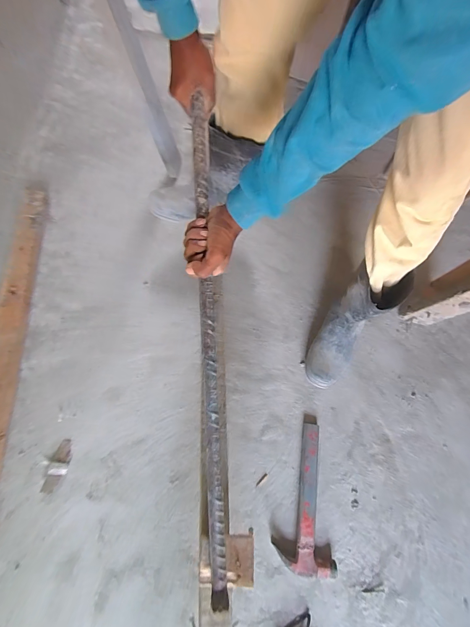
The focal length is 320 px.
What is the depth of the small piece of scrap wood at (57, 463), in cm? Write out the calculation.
Edges: (66, 438), (48, 494)
Actual span ≈ 12.3 cm
Span in the image = √((66 − 48)² + (494 − 438)²) = 59 px
Depth = focal length × actual span ÷ span in the image = 320 × 12.3 ÷ 59 = 66.7 cm
